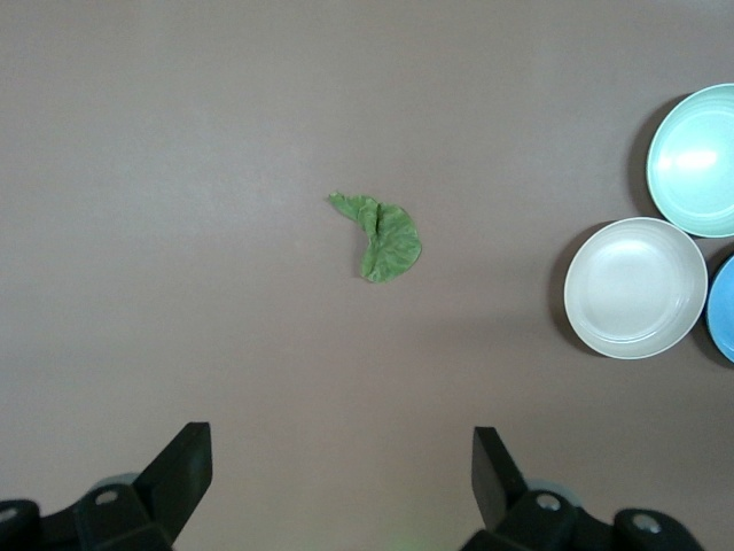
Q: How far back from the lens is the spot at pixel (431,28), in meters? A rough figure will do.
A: About 0.58 m from the camera.
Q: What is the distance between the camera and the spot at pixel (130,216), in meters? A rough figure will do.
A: Close to 0.62 m.
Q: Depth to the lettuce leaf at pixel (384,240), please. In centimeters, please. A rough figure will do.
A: I'd say 62 cm.
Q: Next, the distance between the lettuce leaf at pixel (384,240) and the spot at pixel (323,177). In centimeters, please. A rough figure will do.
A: Somewhere around 12 cm.
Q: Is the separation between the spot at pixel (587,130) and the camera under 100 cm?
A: yes
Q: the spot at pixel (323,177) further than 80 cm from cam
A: no
